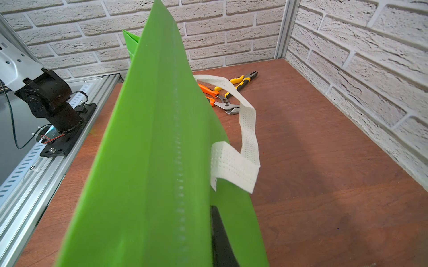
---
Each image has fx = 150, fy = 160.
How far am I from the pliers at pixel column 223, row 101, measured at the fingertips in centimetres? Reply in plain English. 38.7 cm, roughly.
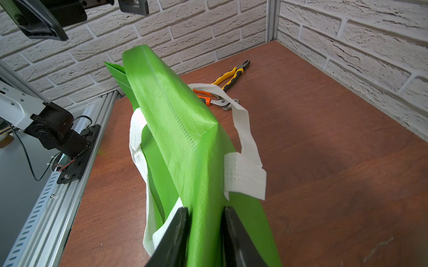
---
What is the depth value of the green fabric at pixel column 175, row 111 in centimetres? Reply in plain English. About 12.3 cm.
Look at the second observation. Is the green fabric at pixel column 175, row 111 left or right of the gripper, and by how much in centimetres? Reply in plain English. It's 2.6 cm left.
